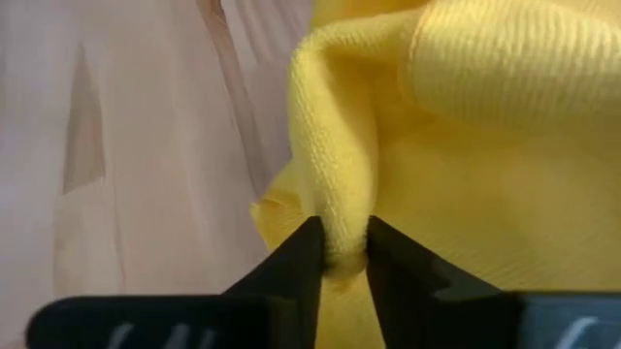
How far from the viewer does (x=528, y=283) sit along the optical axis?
101 mm

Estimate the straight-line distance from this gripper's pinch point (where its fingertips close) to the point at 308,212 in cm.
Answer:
1.6

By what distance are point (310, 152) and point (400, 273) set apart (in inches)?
1.71

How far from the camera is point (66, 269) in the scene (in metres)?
0.162

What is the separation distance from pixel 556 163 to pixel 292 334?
10.6 cm

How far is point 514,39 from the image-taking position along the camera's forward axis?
0.270ft

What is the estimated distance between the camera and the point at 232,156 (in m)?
0.153

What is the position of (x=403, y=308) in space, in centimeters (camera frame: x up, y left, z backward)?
(-3.0, -2.0, -7.1)

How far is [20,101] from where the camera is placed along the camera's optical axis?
0.214m

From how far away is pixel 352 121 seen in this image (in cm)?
10.3

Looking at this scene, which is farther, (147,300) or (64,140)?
(64,140)

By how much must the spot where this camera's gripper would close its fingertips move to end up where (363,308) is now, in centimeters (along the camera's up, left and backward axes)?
(-3.1, -0.7, -0.7)

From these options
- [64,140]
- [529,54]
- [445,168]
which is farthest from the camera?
[64,140]

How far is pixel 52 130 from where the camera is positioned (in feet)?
0.643

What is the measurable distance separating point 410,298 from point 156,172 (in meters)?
0.144

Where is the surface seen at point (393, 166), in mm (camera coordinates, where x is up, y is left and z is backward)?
(4, -30, -121)

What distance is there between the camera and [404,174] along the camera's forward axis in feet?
0.392

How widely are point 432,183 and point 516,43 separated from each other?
2.04 inches

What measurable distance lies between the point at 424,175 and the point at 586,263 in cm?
5.6

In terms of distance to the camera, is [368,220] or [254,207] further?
[254,207]

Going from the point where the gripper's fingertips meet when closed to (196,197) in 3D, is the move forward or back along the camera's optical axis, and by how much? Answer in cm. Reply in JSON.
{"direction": "forward", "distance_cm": 4.3}

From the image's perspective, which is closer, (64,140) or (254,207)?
(254,207)

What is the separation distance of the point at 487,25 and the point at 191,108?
141 millimetres

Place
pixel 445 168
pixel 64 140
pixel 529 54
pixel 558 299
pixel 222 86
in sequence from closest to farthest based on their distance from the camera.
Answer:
pixel 558 299 < pixel 529 54 < pixel 445 168 < pixel 222 86 < pixel 64 140

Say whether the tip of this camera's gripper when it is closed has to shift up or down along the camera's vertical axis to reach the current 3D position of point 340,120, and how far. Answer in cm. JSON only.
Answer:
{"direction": "up", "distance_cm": 3.6}

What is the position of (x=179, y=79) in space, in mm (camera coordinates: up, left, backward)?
(54, 77, -177)

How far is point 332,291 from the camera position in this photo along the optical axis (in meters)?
0.120
